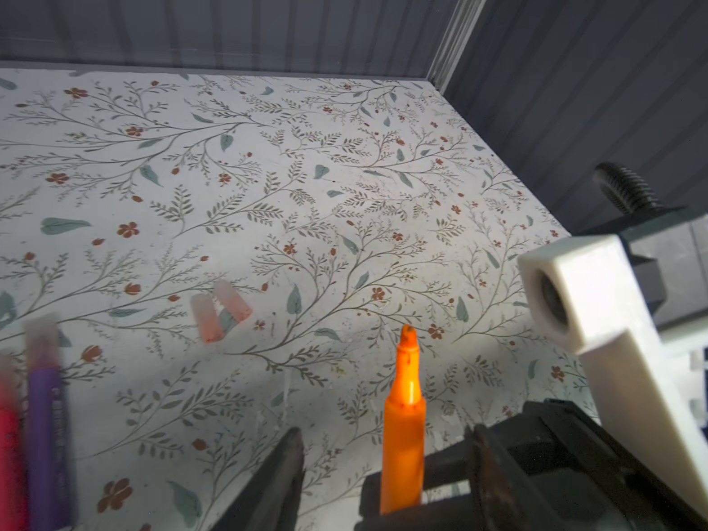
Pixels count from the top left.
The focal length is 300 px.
[request] Does shifting the gripper leftward increase its distance from the purple pen at (48, 412)?
[reply] No
[request] Judging by depth from the camera, is the purple pen at (48, 412) closer or farther than the thick orange marker pen at (404, 403)?
[reply] Farther
[request] Measured against the purple pen at (48, 412), does the thick orange marker pen at (404, 403) sit left or right in the frame?
[reply] Right
